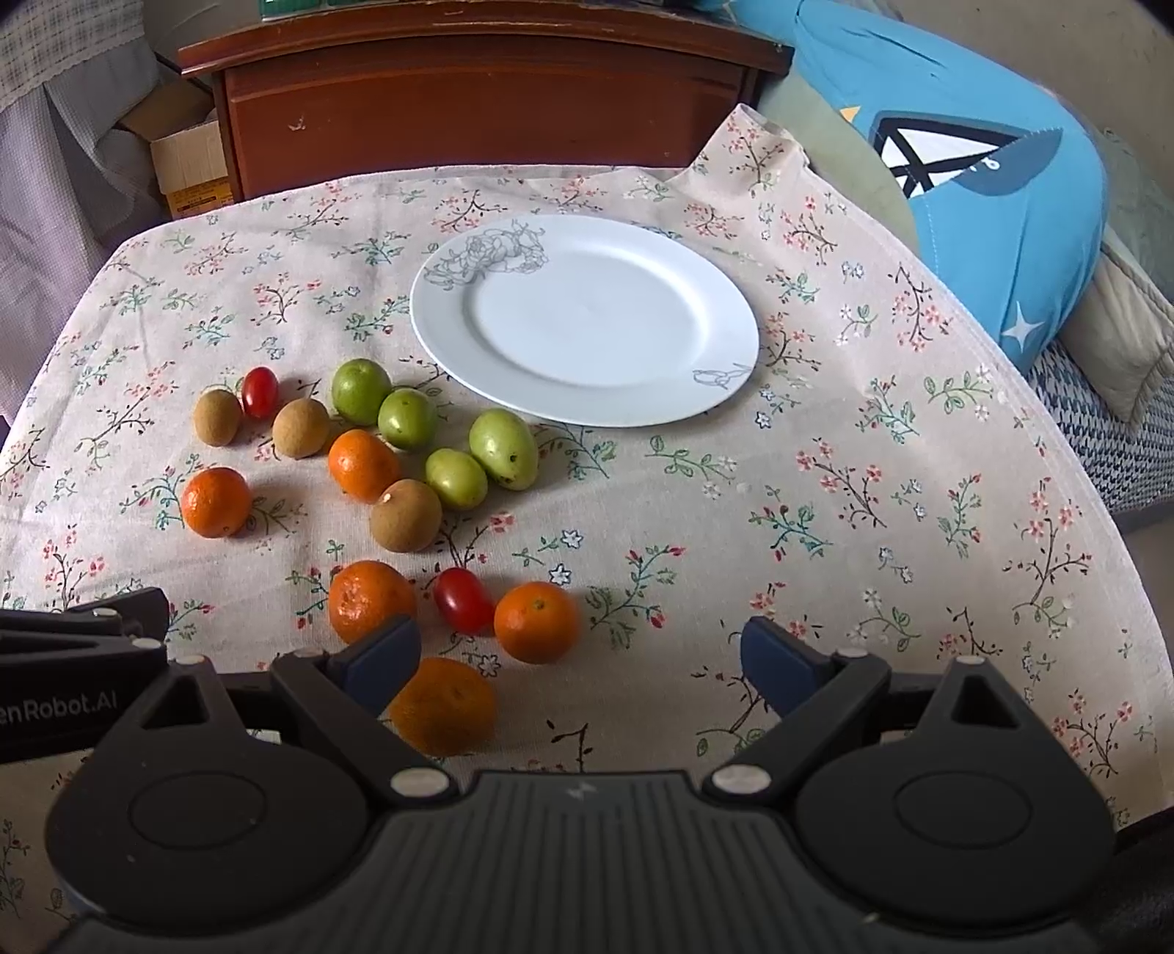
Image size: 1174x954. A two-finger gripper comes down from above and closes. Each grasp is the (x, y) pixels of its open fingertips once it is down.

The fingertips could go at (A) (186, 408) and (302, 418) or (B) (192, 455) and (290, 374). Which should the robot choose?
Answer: B

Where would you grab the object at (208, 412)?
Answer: [[181, 453], [299, 374]]

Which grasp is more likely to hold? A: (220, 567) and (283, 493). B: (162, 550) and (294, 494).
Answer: B

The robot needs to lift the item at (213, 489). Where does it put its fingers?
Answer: [[164, 543], [288, 484]]

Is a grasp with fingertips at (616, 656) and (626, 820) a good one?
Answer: No

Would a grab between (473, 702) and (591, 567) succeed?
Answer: No

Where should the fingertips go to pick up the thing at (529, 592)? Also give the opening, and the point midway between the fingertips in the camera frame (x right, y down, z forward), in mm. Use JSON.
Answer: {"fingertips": [[467, 620], [606, 641]], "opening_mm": 52, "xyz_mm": [-16, 52, 198]}

